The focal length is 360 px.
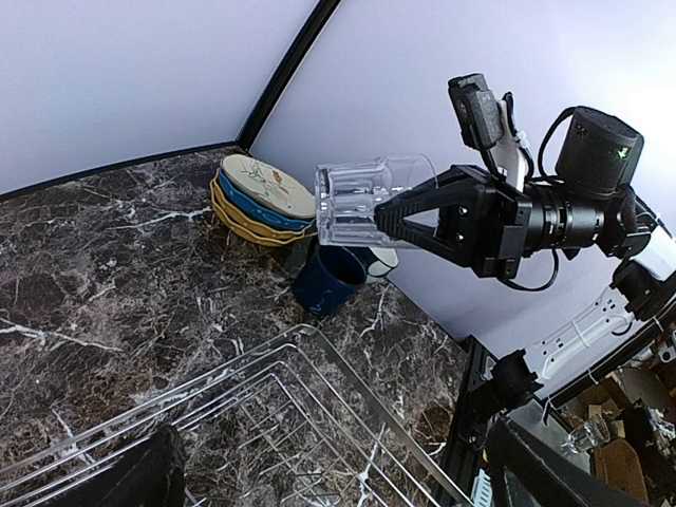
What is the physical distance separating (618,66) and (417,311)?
65.6cm

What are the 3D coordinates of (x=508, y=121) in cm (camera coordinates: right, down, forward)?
(12.5, -9.2, 21.9)

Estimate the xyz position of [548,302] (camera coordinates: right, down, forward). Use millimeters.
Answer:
(485, 105, 695)

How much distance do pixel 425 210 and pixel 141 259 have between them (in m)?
0.374

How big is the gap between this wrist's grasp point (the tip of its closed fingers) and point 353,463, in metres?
0.378

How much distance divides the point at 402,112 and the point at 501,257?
0.544 m

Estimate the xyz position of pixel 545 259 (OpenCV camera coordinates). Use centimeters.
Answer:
(45.2, 0.9, 66.6)

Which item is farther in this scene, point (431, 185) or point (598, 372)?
point (598, 372)

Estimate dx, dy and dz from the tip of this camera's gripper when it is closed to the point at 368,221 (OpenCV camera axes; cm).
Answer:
(2.7, -7.9, 17.9)

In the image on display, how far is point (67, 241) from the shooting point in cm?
38.5

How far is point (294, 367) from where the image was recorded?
0.468 metres

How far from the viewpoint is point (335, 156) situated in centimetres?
79.5

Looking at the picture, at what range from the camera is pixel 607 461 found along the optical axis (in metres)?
1.462

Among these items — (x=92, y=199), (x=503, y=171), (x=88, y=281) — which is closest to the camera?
(x=503, y=171)

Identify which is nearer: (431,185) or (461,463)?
(431,185)

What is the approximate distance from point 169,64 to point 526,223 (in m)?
0.559

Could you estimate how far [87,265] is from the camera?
1.259 ft

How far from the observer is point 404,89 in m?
0.676

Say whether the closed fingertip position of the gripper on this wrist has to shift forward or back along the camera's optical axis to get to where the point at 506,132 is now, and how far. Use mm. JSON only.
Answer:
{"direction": "forward", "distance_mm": 132}

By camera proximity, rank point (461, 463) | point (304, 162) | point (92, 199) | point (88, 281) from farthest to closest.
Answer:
1. point (304, 162)
2. point (461, 463)
3. point (92, 199)
4. point (88, 281)

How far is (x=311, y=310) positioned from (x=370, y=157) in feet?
1.232

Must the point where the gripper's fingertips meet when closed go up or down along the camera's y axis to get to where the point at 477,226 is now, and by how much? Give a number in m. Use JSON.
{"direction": "up", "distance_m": 0.074}

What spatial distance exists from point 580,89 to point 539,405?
722 mm

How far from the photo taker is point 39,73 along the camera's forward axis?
31.0cm

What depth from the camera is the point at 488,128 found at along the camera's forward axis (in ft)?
0.732

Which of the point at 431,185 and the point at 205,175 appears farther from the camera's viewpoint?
the point at 205,175

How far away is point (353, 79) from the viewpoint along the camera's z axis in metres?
0.714
